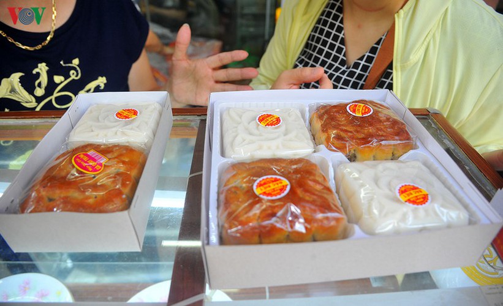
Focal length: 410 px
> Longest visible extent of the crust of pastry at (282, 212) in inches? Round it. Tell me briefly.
Roughly 4 in.
